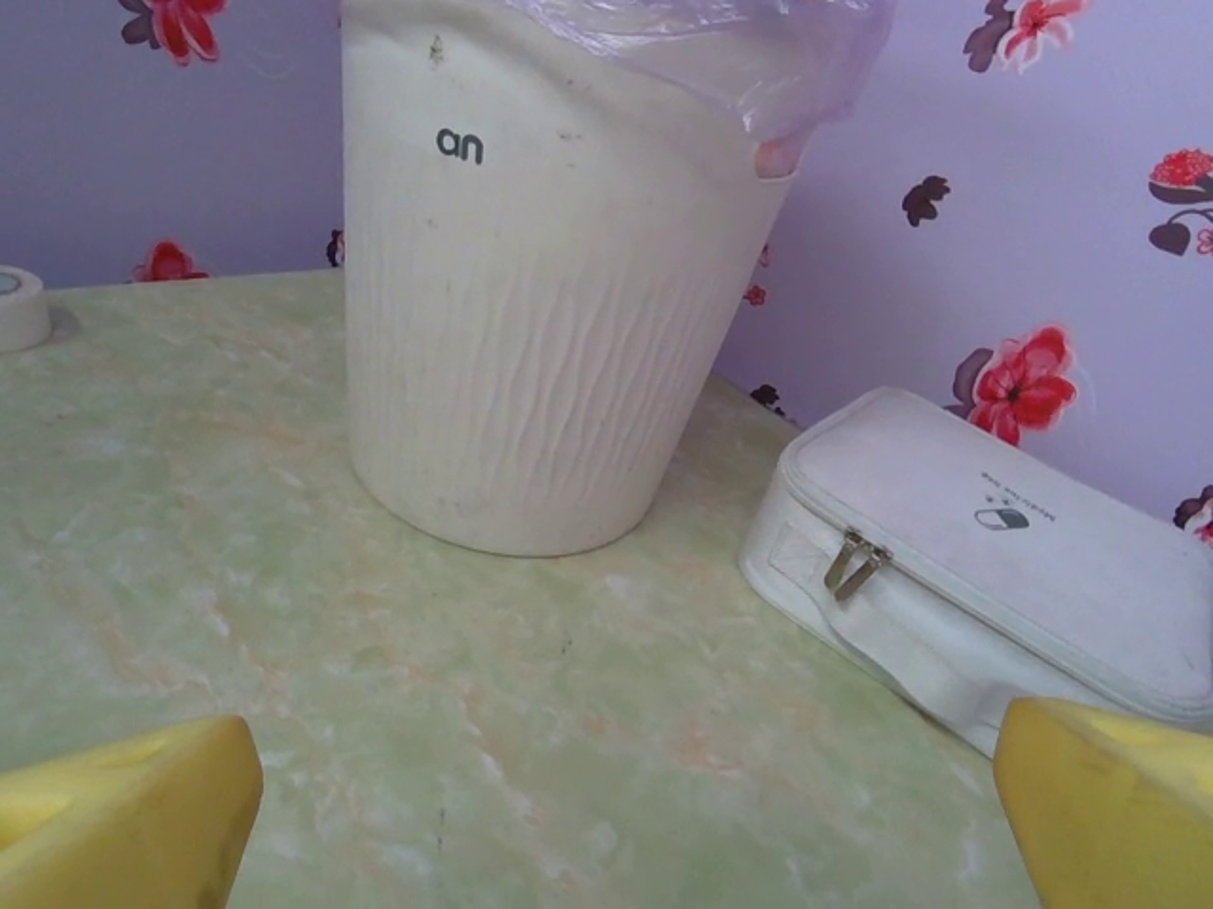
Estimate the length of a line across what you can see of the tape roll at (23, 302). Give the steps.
Physical size ≈ 5.5 cm
Edges: (25, 271), (25, 347)
Size in pixels = 347 - 271 = 76 px
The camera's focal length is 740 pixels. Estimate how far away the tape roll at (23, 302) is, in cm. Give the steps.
Distance = focal length · physical size / size in pixels = 740 · 5.5 / 76 = 53.6 cm
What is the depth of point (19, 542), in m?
0.372
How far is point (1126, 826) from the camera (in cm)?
7.1
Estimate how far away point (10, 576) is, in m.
0.355
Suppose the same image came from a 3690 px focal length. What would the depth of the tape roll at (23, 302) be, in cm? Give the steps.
Distance = focal length · physical size / size in pixels = 3690 · 5.5 / 76 = 267.0 cm
